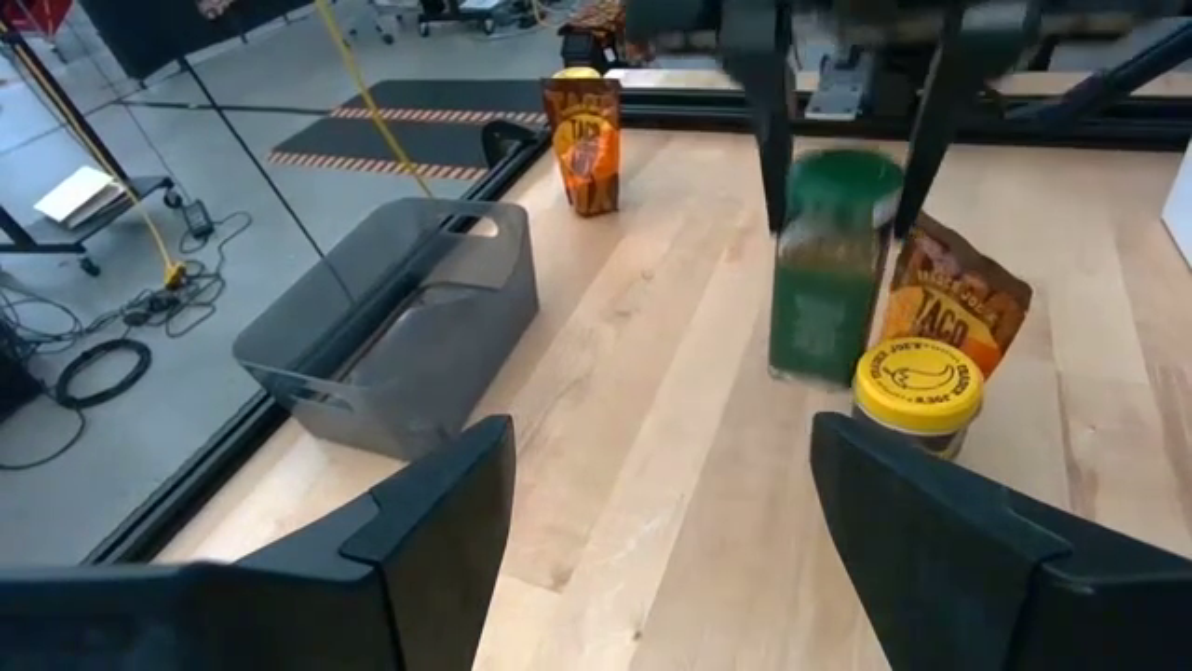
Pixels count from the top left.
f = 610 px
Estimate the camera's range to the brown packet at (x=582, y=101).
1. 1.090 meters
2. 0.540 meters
2.
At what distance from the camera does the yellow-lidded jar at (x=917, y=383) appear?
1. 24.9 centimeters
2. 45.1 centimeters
1.
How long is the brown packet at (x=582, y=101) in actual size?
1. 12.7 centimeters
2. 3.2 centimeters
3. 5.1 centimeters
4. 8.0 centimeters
1.
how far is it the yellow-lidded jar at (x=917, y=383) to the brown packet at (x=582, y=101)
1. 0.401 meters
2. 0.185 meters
1.
